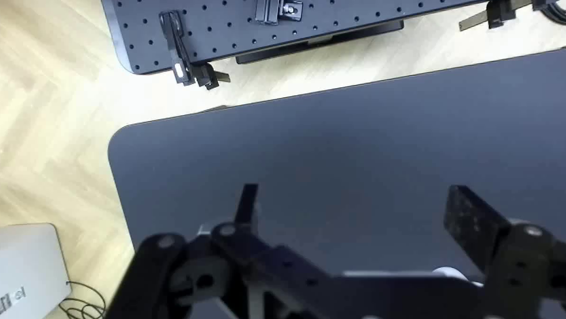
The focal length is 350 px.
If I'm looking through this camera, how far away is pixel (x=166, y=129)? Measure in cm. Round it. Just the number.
59

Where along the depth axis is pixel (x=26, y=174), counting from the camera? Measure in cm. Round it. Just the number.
145

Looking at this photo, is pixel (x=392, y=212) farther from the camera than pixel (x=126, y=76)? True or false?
false

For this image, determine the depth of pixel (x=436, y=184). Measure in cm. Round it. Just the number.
58

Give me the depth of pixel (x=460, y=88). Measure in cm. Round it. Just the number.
54

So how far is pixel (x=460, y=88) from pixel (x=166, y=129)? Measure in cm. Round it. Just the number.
48

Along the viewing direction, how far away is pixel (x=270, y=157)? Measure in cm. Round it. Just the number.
59

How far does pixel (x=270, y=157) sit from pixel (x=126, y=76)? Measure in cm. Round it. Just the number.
99

